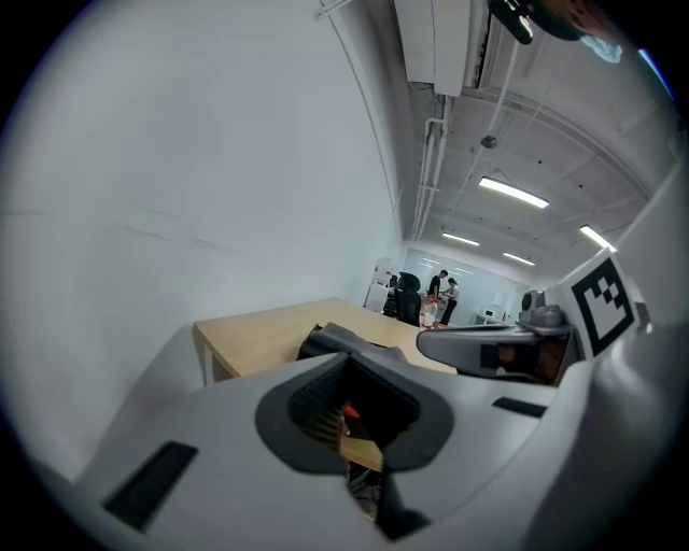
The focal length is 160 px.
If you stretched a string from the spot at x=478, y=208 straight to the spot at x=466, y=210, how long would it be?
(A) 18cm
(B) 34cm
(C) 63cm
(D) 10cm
(B) 34cm
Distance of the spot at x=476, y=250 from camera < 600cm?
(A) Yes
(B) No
(A) Yes
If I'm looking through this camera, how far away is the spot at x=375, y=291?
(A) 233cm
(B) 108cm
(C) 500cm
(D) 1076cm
(A) 233cm
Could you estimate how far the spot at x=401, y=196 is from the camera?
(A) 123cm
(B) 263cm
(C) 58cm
(B) 263cm
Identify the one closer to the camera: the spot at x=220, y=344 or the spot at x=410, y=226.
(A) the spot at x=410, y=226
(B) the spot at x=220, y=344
(B) the spot at x=220, y=344
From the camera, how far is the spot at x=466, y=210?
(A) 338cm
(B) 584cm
(A) 338cm
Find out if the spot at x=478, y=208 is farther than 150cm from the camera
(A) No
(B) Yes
(B) Yes
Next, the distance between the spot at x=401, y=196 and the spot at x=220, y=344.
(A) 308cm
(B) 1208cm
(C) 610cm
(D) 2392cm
(A) 308cm
